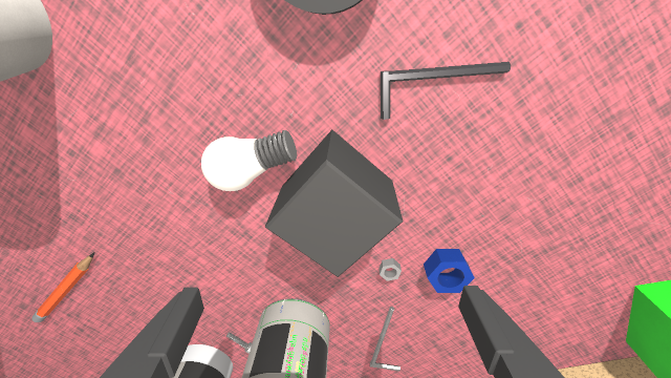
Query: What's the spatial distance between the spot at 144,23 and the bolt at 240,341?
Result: about 226 mm
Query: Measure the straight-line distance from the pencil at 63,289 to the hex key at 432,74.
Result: about 286 mm
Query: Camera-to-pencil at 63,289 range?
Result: about 230 mm
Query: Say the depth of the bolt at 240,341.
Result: about 254 mm
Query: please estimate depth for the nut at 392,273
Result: about 216 mm
